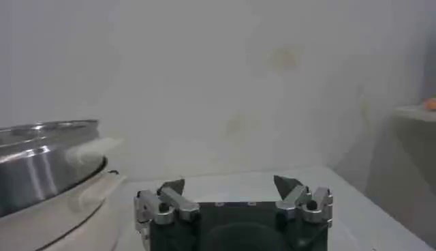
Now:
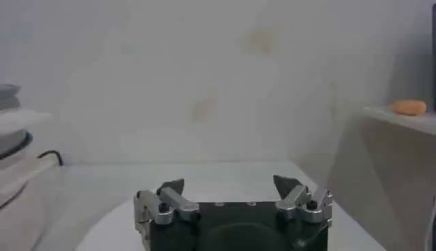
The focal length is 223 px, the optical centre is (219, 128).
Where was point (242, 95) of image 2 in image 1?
[270, 109]
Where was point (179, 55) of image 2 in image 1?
[211, 81]
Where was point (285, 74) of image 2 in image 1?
[310, 85]
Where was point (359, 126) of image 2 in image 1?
[393, 128]
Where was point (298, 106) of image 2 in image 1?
[326, 114]
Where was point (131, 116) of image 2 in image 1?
[173, 138]
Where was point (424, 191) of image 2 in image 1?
out of view
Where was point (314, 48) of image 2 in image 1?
[335, 59]
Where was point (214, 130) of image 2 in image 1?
[248, 144]
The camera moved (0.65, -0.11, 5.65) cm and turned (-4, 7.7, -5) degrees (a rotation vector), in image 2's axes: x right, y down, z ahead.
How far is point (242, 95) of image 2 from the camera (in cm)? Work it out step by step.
In image 1: (270, 109)
Lens distortion: small
Without the rotation = (270, 109) rotated by (4, -7.7, 5) degrees = (242, 97)
Disparity in y = 97 - 95 = 2 px, too small to triangulate
Depth by eye ≈ 57.4 cm
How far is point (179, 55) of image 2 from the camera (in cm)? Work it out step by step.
In image 1: (211, 81)
Lens distortion: small
Without the rotation = (211, 81) rotated by (4, -7.7, 5) degrees = (185, 62)
Disparity in y = 62 - 55 = 7 px, too small to triangulate
Depth by eye ≈ 53.1 cm
